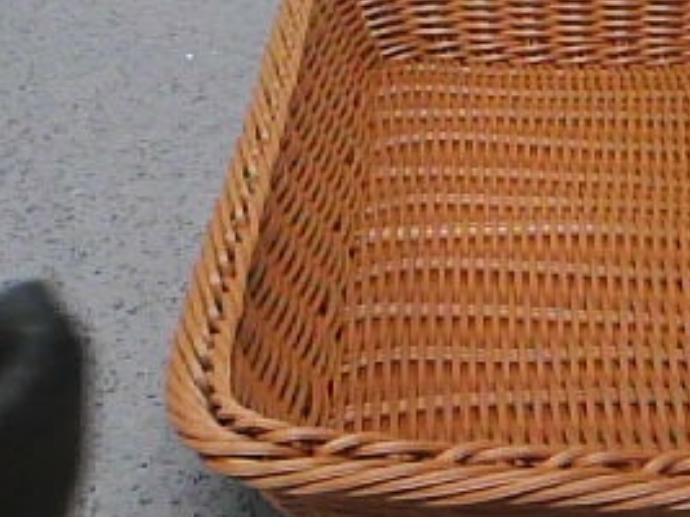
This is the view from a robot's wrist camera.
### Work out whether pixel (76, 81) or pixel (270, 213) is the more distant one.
Pixel (76, 81)

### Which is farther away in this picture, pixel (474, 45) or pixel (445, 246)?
Pixel (474, 45)

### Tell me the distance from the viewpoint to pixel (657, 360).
Roughly 40.1 cm

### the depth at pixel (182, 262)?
Roughly 46.1 cm

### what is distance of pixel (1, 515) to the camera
Roughly 9.8 cm

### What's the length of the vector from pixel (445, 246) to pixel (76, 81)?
Roughly 21.0 cm

